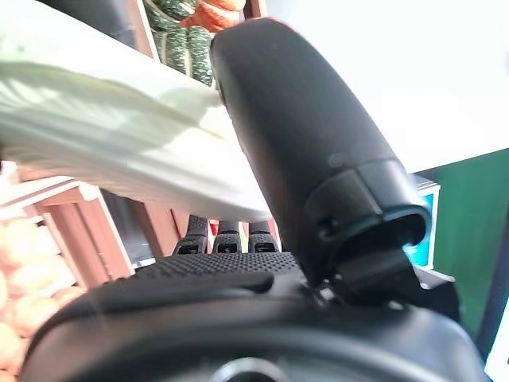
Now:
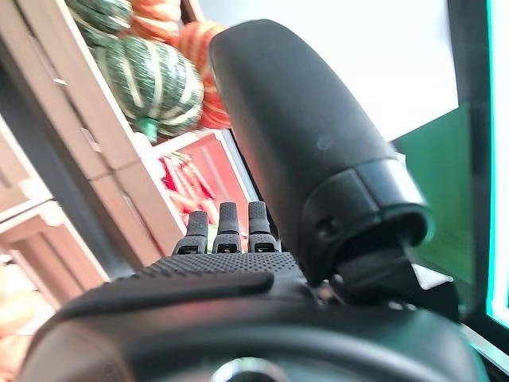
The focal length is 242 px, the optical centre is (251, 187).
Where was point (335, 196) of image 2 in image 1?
on the gripper
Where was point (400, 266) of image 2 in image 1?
on the gripper
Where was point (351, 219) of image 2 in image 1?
on the gripper
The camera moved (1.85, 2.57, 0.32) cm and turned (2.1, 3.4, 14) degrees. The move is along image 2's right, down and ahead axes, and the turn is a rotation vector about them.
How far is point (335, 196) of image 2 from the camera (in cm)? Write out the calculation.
Same point in image 1: it moves with the camera, so can't triangulate
Depth ≈ 5.3 cm
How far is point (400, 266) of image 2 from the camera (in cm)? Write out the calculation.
Same point in image 1: it moves with the camera, so can't triangulate
Depth ≈ 5.5 cm
